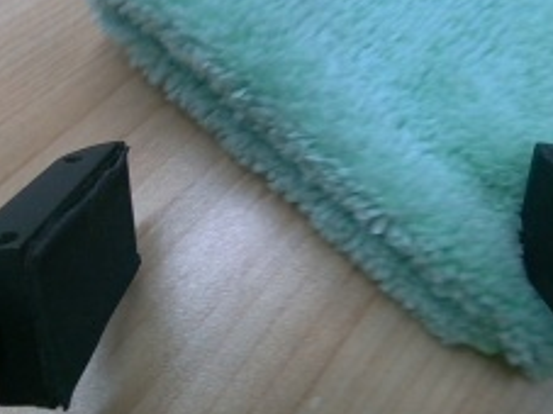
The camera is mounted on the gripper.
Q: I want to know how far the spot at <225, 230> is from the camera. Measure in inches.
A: 4.4 in
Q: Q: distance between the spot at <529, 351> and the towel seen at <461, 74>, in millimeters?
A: 53 mm
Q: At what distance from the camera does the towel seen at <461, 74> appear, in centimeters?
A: 9.6 cm
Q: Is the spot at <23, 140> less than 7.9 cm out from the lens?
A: nope
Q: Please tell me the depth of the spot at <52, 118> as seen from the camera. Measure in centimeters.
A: 12.0 cm
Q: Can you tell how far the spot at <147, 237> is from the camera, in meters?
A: 0.110 m
